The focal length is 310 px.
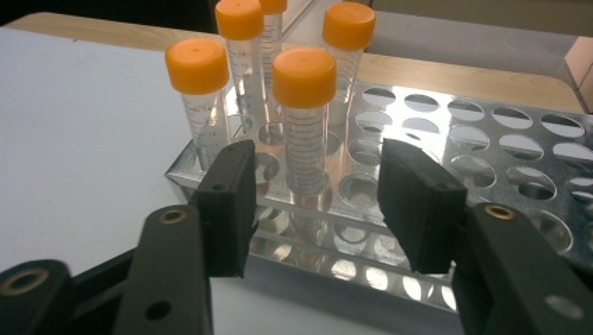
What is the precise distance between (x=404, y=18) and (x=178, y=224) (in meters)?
2.43

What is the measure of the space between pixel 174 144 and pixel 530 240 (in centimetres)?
25.1

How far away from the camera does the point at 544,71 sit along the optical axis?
1629 millimetres

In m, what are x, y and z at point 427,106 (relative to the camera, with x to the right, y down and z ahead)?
(0.073, -0.034, 0.169)

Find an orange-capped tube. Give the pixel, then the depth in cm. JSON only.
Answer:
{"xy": [304, 119], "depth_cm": 10.3}

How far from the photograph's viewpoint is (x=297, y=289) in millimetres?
173

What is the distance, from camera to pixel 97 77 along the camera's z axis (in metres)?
0.33

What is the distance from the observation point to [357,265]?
152mm

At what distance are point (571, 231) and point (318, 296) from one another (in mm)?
118

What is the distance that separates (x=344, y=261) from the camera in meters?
0.15

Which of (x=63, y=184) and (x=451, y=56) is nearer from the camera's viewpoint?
(x=63, y=184)

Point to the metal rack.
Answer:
[448, 161]

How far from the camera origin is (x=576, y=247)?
109 mm

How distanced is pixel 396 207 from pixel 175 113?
25.2 centimetres

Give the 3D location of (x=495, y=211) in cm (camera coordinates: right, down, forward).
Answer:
(4.6, 1.0, 7.0)

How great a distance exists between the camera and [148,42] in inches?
17.03

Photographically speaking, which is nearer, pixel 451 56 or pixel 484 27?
pixel 451 56

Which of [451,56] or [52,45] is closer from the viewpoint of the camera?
[52,45]

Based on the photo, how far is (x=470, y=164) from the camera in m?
0.14
